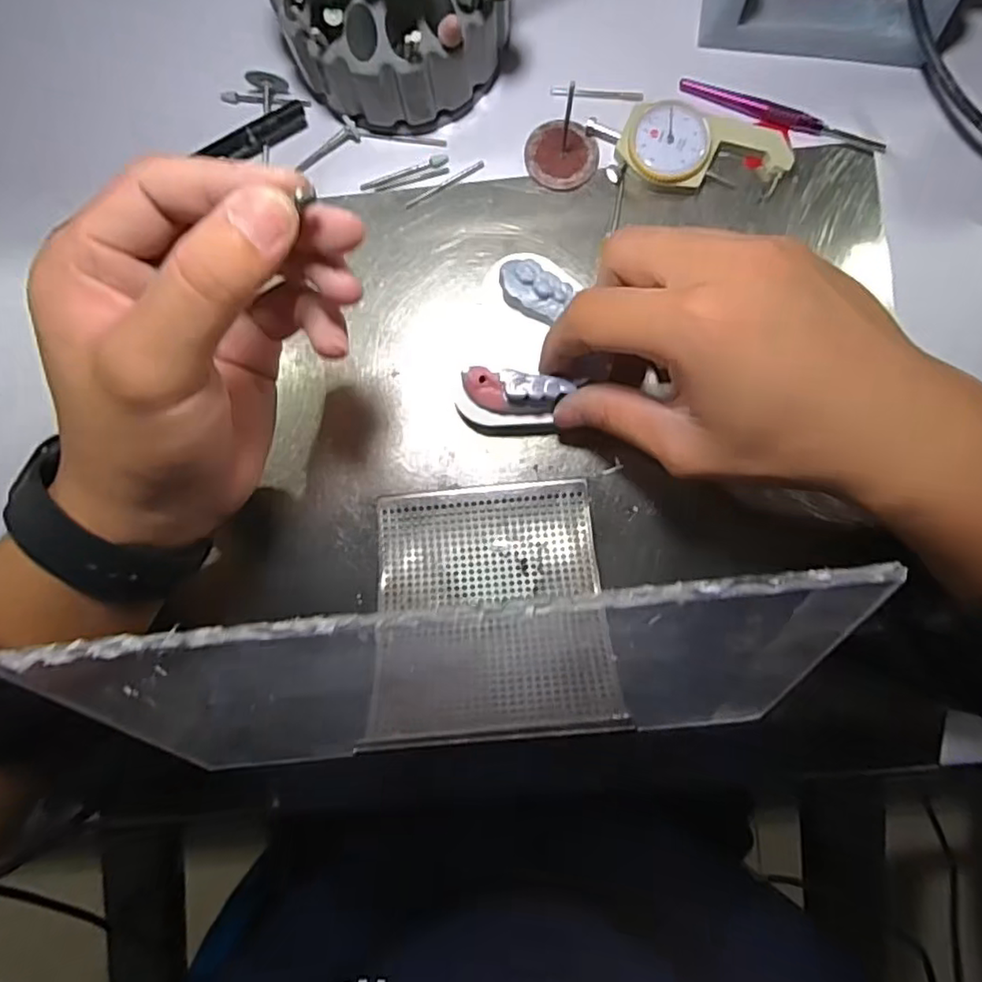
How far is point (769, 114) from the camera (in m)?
0.29
